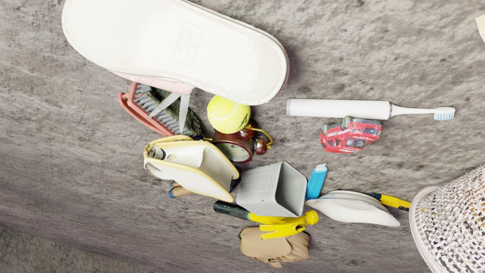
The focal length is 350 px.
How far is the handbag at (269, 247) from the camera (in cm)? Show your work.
Edges: (239, 244), (308, 252)
Physical size across the view ≈ 20.6 cm
Size in pixels = √((308 − 239)² + (252 − 244)²) = 69 px
Depth = focal length × physical size / size in pixels = 350 × 20.6 / 69 = 104.5 cm
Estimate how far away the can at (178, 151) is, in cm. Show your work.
Edges: (150, 148), (202, 159)
Physical size across the view ≈ 10.7 cm
Size in pixels = √((202 − 150)² + (159 − 148)²) = 53 px
Depth = focal length × physical size / size in pixels = 350 × 10.7 / 53 = 70.7 cm
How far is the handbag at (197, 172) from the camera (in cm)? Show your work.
Edges: (143, 150), (238, 177)
Physical size across the view ≈ 17.5 cm
Size in pixels = √((238 − 143)² + (177 − 150)²) = 99 px
Depth = focal length × physical size / size in pixels = 350 × 17.5 / 99 = 61.9 cm
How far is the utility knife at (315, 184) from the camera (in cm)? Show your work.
Edges: (321, 163), (310, 199)
Physical size across the view ≈ 7.7 cm
Size in pixels = √((321 − 310)² + (199 − 163)²) = 38 px
Depth = focal length × physical size / size in pixels = 350 × 7.7 / 38 = 70.9 cm
